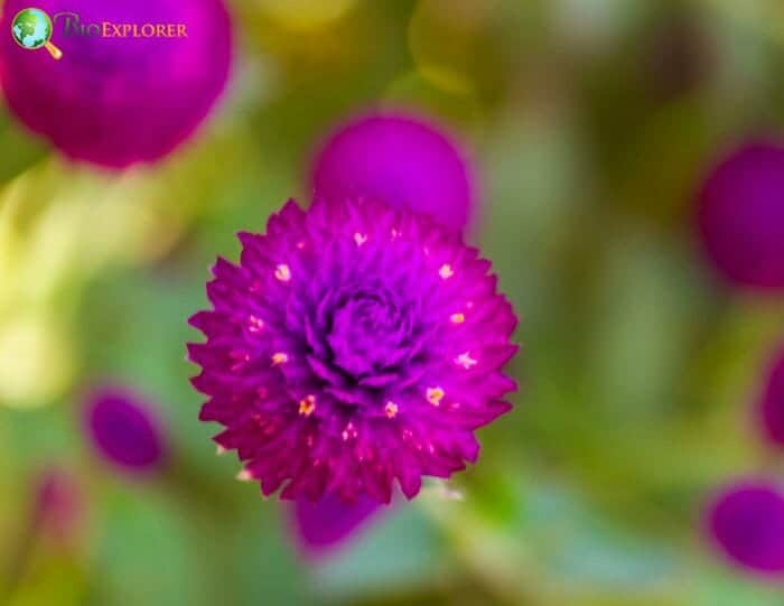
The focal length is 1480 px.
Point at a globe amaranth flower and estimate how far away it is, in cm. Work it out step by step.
Location: (353, 352)
Edge pixels: (194, 381), (514, 320)
Span in the image = √((514 − 194)² + (381 − 320)²) = 326 px
Physical span ≈ 2.7 cm
Depth = focal length × physical span / span in the image = 1480 × 2.7 / 326 = 12.3 cm
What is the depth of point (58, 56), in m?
0.131
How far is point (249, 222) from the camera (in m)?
0.133
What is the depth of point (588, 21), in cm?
14.0
